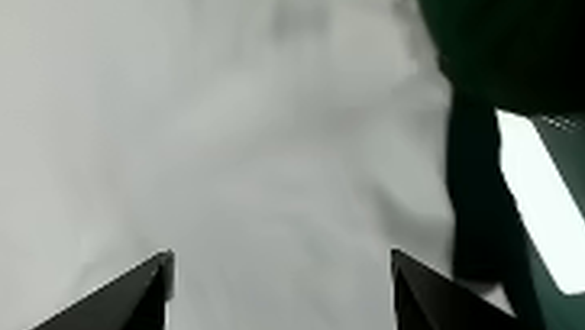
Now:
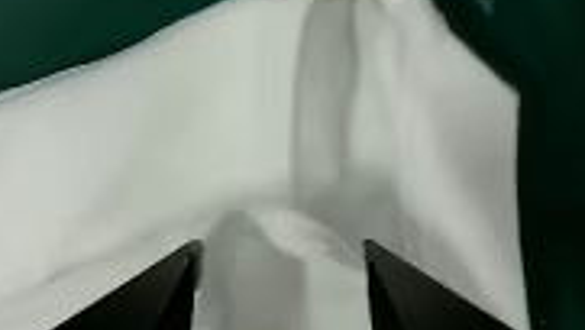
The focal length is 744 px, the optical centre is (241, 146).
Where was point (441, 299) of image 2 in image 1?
on the gripper
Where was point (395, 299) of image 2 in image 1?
on the gripper
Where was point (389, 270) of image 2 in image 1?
on the gripper
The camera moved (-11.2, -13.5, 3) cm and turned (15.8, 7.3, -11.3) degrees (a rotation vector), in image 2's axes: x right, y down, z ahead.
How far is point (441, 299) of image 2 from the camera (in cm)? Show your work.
Match in image 1: it moves with the camera, so can't triangulate
Estimated depth ~ 13.0 cm
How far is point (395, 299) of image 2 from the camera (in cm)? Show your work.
Match in image 1: it moves with the camera, so can't triangulate
Estimated depth ~ 13.3 cm
